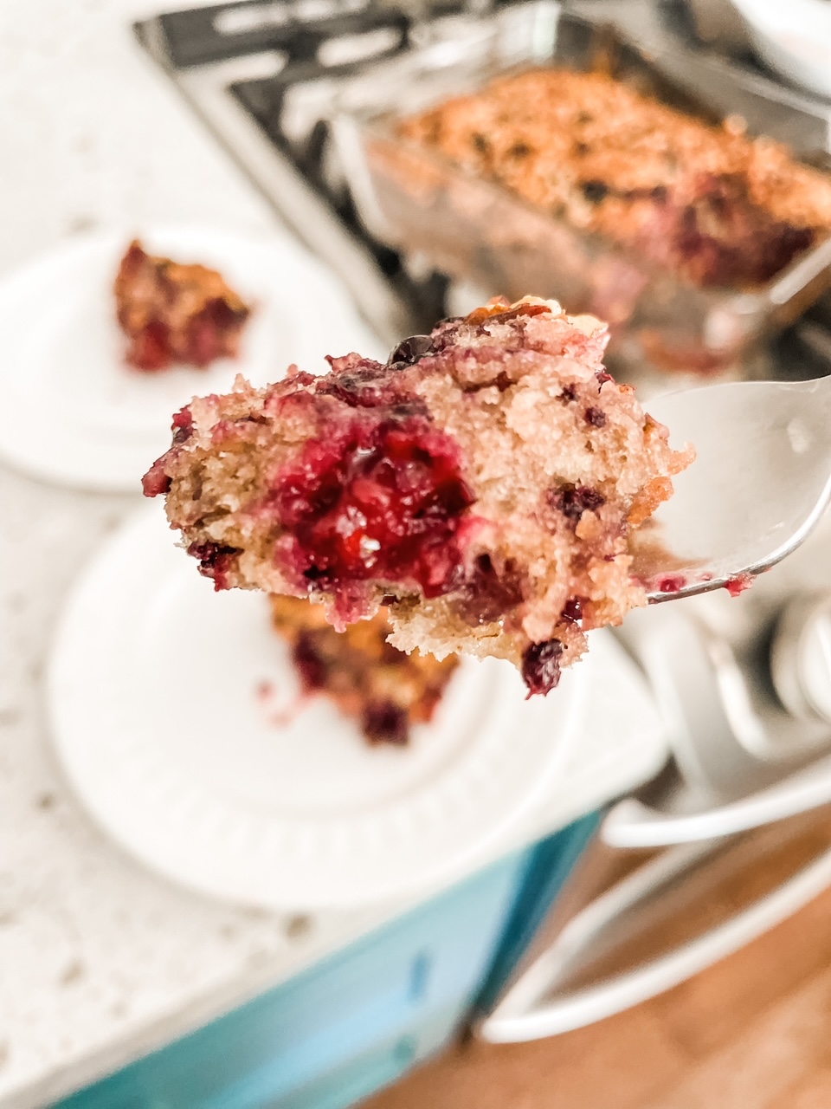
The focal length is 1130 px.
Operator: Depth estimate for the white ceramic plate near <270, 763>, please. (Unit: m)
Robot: 0.441 metres
